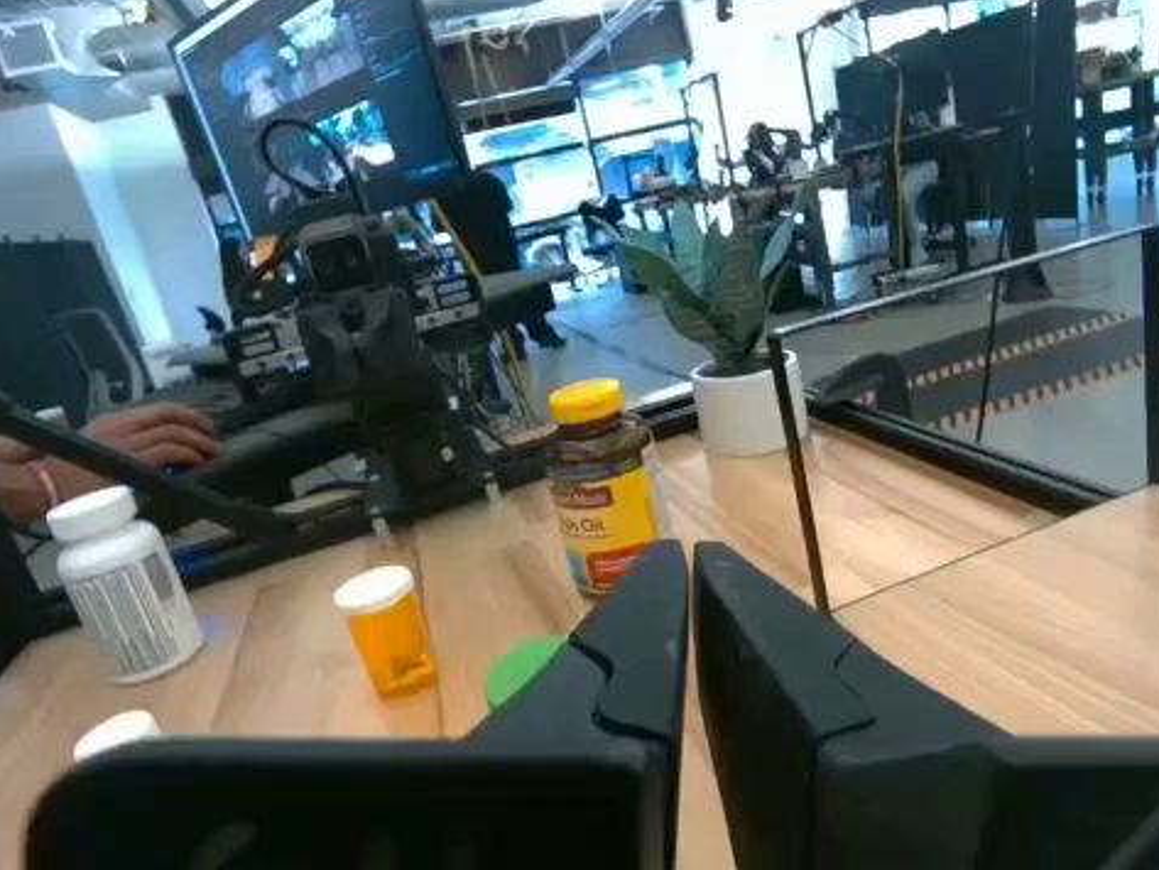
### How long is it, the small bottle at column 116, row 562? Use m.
About 0.137 m

